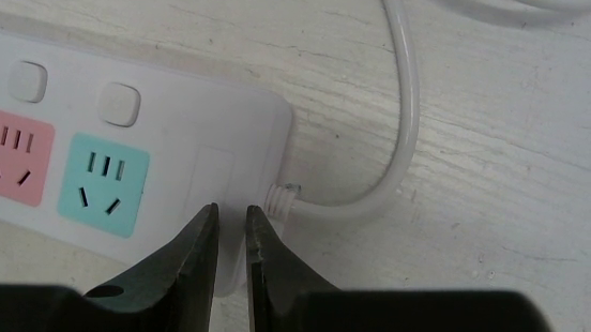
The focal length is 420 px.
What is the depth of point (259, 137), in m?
0.157
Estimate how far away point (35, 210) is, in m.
0.177
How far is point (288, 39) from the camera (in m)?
0.174
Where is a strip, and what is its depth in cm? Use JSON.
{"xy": [184, 121], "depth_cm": 16.2}
